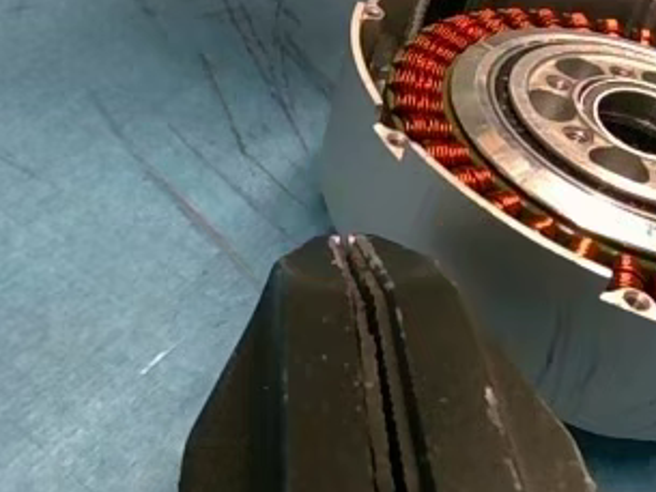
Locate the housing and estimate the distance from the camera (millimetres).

(635, 213), 117 millimetres

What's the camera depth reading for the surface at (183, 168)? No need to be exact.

135 millimetres

